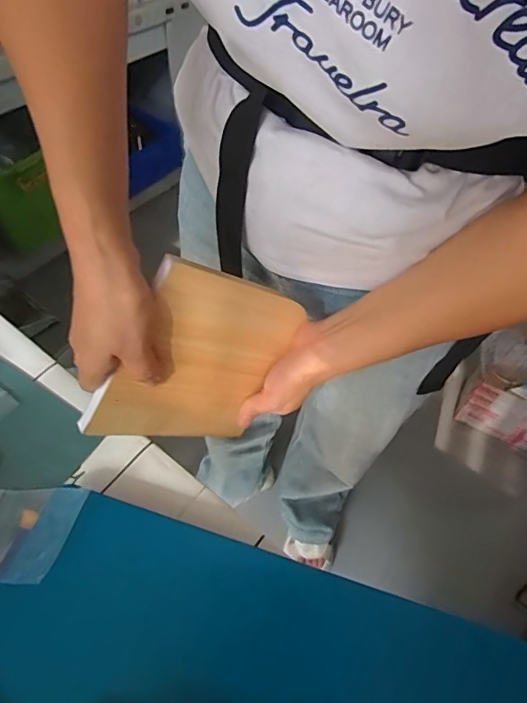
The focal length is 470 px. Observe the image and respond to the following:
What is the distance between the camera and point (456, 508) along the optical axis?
110.1 centimetres

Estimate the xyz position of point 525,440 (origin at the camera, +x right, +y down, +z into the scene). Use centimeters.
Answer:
(62.3, 20.9, 112.5)

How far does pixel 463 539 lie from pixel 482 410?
29.4cm

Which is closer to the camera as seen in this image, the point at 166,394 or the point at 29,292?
the point at 166,394

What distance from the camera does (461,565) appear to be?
1.032 m

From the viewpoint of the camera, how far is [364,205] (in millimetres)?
300

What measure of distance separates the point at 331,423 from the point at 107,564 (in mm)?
341

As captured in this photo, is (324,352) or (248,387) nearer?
(324,352)

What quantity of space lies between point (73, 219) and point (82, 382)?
0.373 feet

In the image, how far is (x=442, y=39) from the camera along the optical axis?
0.144m

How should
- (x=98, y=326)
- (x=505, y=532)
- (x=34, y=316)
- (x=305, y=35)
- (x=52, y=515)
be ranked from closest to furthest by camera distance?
(x=305, y=35)
(x=98, y=326)
(x=52, y=515)
(x=505, y=532)
(x=34, y=316)

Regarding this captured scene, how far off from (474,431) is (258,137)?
108.3cm

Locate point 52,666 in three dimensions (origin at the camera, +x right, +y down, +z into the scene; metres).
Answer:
(-0.118, 0.176, 0.279)

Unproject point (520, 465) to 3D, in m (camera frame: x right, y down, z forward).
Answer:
(0.618, 0.272, 1.142)

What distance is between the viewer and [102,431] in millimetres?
353

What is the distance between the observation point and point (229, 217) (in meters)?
0.363

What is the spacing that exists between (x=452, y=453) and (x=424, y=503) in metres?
0.145

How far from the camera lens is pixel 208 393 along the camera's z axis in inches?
15.50

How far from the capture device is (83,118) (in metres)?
0.250

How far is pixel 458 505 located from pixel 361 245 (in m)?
0.967

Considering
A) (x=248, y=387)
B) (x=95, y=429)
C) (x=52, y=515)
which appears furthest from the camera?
(x=248, y=387)

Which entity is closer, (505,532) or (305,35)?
(305,35)

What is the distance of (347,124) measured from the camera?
0.212 meters
